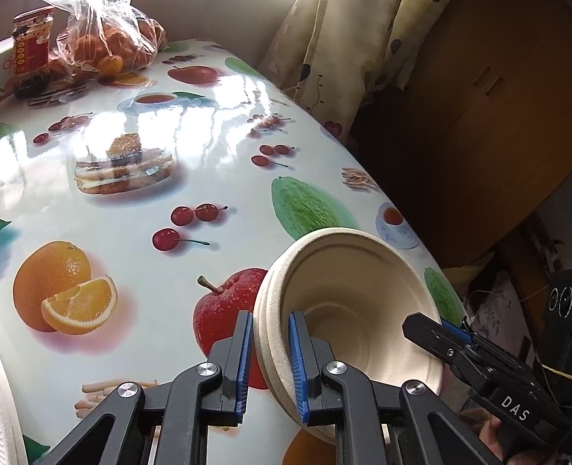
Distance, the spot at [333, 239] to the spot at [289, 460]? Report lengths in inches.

I'd say 5.6 inches.

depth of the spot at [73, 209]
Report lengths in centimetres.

14.7 centimetres, roughly.

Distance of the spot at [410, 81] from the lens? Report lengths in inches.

The depth is 30.0 inches.

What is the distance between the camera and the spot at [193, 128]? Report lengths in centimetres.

About 25.8 centimetres.

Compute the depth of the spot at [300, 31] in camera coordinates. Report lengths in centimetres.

54.0 centimetres from the camera.

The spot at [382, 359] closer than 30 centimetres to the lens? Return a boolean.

true

